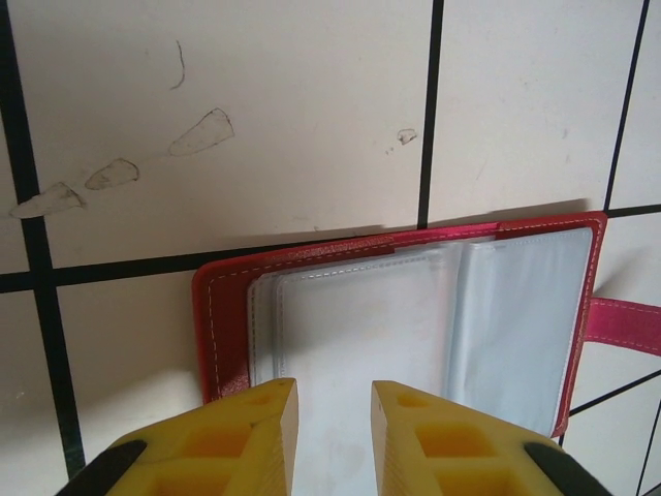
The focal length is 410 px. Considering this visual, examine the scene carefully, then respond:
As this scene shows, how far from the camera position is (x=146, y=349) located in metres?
0.097

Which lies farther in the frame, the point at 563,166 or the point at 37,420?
the point at 563,166

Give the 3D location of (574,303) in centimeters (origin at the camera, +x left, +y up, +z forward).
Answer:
(-9.9, -2.1, 16.2)

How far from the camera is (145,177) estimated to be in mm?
88

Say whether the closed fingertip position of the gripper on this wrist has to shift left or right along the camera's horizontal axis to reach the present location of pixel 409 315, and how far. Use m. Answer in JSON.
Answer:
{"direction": "right", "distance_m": 0.023}

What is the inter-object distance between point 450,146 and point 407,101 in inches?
0.84

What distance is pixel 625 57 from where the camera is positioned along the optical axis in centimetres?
15.4

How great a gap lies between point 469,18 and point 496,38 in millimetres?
12

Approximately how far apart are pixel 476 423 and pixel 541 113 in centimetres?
11.6

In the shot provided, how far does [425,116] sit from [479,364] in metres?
0.088

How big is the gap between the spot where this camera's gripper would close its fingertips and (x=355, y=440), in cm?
3.9

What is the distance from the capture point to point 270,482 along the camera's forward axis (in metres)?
0.060

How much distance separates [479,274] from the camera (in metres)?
0.134

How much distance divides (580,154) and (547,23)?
0.167 feet

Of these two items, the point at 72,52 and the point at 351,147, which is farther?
the point at 351,147

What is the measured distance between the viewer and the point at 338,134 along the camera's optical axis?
0.352 feet

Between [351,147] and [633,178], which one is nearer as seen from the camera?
[351,147]

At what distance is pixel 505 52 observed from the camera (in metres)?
0.127

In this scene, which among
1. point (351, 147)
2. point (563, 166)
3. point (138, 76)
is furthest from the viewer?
point (563, 166)

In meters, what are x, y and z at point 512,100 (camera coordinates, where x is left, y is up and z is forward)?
(-0.060, 0.049, 0.133)

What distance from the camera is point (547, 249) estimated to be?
14.6 cm

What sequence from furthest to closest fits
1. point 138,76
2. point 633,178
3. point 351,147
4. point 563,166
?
point 633,178
point 563,166
point 351,147
point 138,76

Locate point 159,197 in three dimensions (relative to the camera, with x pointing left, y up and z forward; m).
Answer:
(0.038, 0.012, 0.091)

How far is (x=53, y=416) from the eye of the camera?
91 mm

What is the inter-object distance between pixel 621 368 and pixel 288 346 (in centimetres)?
20.2

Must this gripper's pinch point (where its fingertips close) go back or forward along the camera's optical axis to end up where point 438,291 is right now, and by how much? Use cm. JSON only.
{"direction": "forward", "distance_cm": 3.3}

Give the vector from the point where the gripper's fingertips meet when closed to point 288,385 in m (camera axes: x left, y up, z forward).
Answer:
(0.010, 0.006, -0.009)
